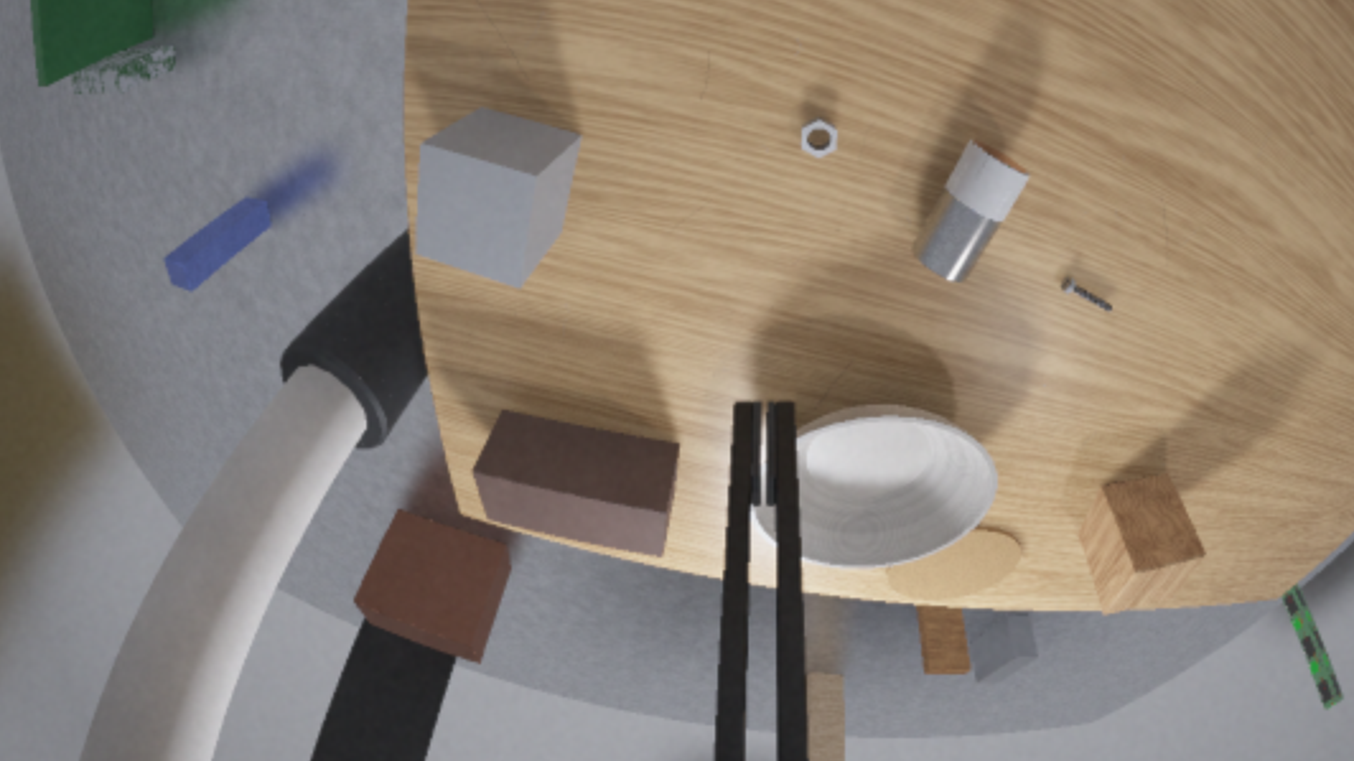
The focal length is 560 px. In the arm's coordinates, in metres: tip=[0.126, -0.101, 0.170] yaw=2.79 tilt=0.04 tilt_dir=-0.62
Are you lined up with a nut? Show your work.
Nut: at (818, 148)
Going straight down, the gripper lands at: (779, 180)
Offset right in the image ≈ 0.014 m
Offset up in the image ≈ 0.015 m
Image right, in the arm's axes = (cos(yaw), sin(yaw)) = (cos(2.79), sin(2.79)) = (-0.939, 0.344)
Image up, in the arm's axes = (-sin(yaw), cos(yaw)) = (-0.344, -0.939)
Move = offset right × image right + offset up × image up = 0.014 × (-0.939, 0.344) + 0.015 × (-0.344, -0.939) = (-0.018, -0.009) m
Goal = tip + move = (0.126, -0.101) + (-0.018, -0.009) = (0.108, -0.110) m
Length of the move = √((-0.018)² + (-0.009)²) = 0.02012 m
Lined up (within 0.02 m)? 0.02012 ≥ 0.02, so no
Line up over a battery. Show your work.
Battery: at (968, 212)
Going straight down, the gripper lands at: (779, 180)
Offset right in the image ≈ 0.069 m
Offset up in the image ≈ 0.002 m
Image right, in the arm's axes = (cos(yaw), sin(yaw)) = (cos(2.79), sin(2.79)) = (-0.939, 0.344)
Image up, in the arm's axes = (-sin(yaw), cos(yaw)) = (-0.344, -0.939)
Move = offset right × image right + offset up × image up = 0.069 × (-0.939, 0.344) + 0.002 × (-0.344, -0.939) = (-0.065, 0.022) m
Goal = tip + move = (0.126, -0.101) + (-0.065, 0.022) = (0.061, -0.079) m
Length of the move = √((-0.065)² + 0.022²) = 0.069 m
Lined up to begin with (within 0.02 m)? 0.069 ≥ 0.02, so no
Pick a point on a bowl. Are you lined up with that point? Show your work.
Bowl: at (884, 487)
Going straight down, the gripper lands at: (779, 180)
Offset right in the image ≈ 0.066 m
Offset up in the image ≈ -0.179 m
Image right, in the arm's axes = (cos(yaw), sin(yaw)) = (cos(2.79), sin(2.79)) = (-0.939, 0.344)
Image up, in the arm's axes = (-sin(yaw), cos(yaw)) = (-0.344, -0.939)
Move = offset right × image right + offset up × image up = 0.066 × (-0.939, 0.344) + (-0.179) × (-0.344, -0.939) = (0.000, 0.191) m
Goal = tip + move = (0.126, -0.101) + (0.000, 0.191) = (0.126, 0.090) m
Length of the move = √(0.000² + 0.191²) = 0.191 m
Lined up (within 0.02 m)? 0.191 ≥ 0.02, so no
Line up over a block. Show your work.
Block: at (495, 194)
Going straight down, the gripper lands at: (779, 180)
Offset right in the image ≈ -0.095 m
Offset up in the image ≈ 0.014 m (measured parallel to the ground, though from here the point appears below the landing spot)
Image right, in the arm's axes = (cos(yaw), sin(yaw)) = (cos(2.79), sin(2.79)) = (-0.939, 0.344)
Image up, in the arm's axes = (-sin(yaw), cos(yaw)) = (-0.344, -0.939)
Move = offset right × image right + offset up × image up = -0.095 × (-0.939, 0.344) + 0.014 × (-0.344, -0.939) = (0.084, -0.046) m
Goal = tip + move = (0.126, -0.101) + (0.084, -0.046) = (0.210, -0.147) m
Length of the move = √(0.084² + (-0.046)²) = 0.096 m
Lined up to begin with (within 0.02 m)? 0.096 ≥ 0.02, so no
